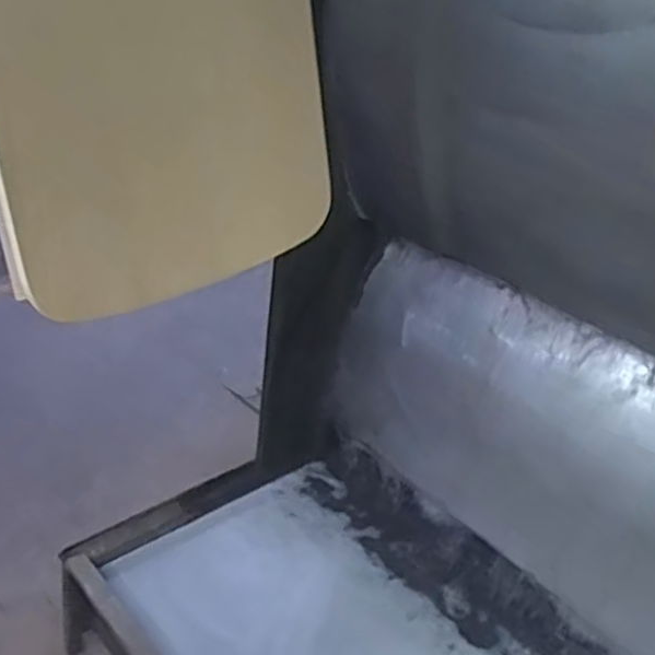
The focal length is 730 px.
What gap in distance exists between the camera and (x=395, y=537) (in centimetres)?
242.8

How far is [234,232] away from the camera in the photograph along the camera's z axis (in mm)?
923

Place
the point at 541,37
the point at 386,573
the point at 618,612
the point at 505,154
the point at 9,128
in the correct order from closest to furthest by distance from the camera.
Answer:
1. the point at 9,128
2. the point at 541,37
3. the point at 505,154
4. the point at 618,612
5. the point at 386,573

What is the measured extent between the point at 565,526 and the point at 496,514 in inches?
8.61

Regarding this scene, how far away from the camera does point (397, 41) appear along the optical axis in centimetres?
183.1

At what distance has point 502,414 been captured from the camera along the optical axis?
215.3 centimetres

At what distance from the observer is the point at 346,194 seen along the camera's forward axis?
2167mm

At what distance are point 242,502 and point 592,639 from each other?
106.7cm

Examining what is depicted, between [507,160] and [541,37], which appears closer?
[541,37]

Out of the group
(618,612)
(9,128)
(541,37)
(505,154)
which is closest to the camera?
(9,128)

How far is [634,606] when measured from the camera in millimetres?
1967

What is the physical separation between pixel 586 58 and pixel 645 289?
0.595m

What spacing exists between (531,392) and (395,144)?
0.783 m

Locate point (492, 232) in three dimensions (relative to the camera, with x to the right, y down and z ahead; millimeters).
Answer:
(436, -254, 1943)

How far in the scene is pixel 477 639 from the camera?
2.073m

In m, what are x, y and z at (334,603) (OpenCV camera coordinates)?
(0.016, 0.772, 2.094)

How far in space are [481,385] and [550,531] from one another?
1.449 feet

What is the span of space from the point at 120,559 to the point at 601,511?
134.7cm

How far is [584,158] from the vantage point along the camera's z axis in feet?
5.673

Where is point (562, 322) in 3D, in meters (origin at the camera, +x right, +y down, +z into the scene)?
(0.627, -0.017, 1.988)

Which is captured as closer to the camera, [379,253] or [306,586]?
[306,586]

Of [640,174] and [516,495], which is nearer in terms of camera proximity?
[640,174]

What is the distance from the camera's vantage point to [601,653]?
6.578ft
